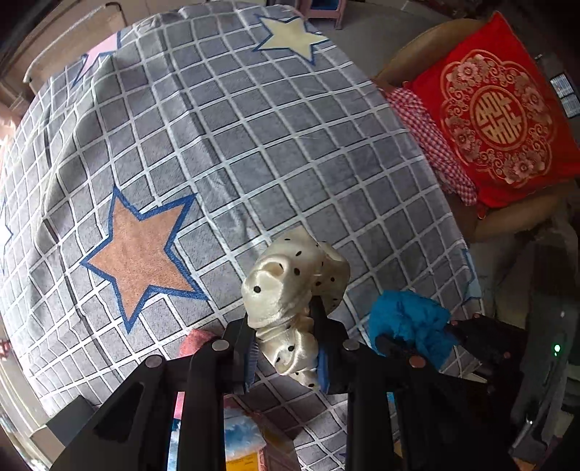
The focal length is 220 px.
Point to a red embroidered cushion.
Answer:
[496,123]

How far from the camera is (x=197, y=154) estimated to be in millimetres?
200

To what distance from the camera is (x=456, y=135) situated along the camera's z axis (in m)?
0.36

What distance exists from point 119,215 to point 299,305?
0.21 meters

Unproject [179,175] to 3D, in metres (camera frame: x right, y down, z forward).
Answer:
(-0.104, -0.071, 0.197)

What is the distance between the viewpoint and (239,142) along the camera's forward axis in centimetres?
20.7

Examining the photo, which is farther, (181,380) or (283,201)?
(283,201)

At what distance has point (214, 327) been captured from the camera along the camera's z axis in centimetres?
19.8

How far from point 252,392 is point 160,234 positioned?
18.8 cm

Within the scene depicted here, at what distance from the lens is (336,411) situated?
20.9cm

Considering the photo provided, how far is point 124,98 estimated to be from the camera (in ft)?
0.57

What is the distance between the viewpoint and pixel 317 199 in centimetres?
21.7

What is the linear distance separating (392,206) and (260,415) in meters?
0.28

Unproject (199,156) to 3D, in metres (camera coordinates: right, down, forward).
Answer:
(-0.086, -0.091, 0.200)

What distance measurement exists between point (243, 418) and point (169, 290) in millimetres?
138

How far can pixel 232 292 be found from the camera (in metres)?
0.20

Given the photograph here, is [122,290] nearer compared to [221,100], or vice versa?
[122,290]

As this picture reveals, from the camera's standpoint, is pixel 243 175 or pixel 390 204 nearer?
pixel 243 175
